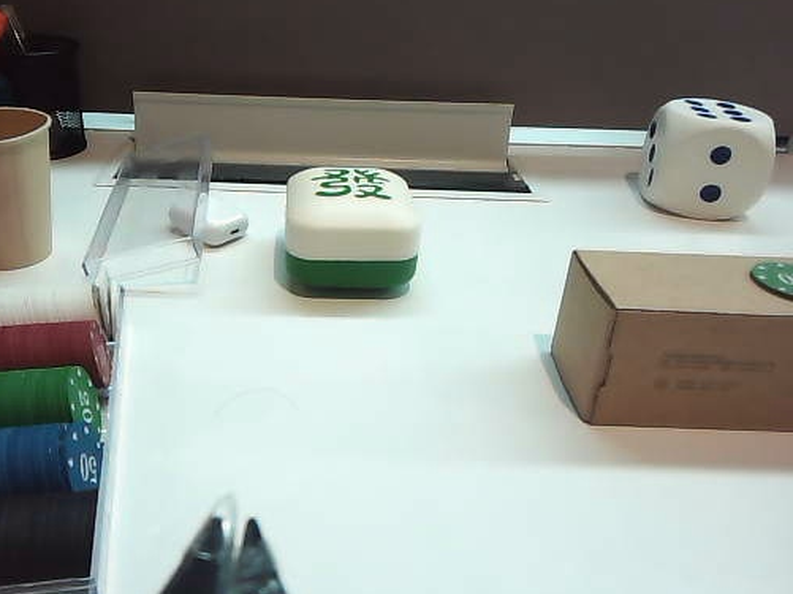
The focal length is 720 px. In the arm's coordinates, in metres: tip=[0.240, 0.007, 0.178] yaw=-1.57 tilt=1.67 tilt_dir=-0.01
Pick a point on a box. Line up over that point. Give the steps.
Box: at (668, 338)
Spot straight below the gripper: below the picture
Gap right in the picture ≈ 0.181 m
Gap up in the picture ≈ 0.227 m
Picture right, in the arm's axes = (cos(yaw), sin(yaw)) = (cos(-1.57), sin(-1.57)) = (0.001, -1.000)
Picture up, in the arm's axes = (-sin(yaw), cos(yaw)) = (1.000, 0.001)
Move = gap right × picture right + gap up × picture up = 0.181 × (0.001, -1.000) + 0.227 × (1.000, 0.001) = (0.227, -0.181) m
Goal = tip + move = (0.240, 0.007) + (0.227, -0.181) = (0.467, -0.174) m
Length of the move = √(0.227² + (-0.181)²) = 0.290 m
Lined up before moving (within 0.02 m)? 0.290 ≥ 0.02, so no
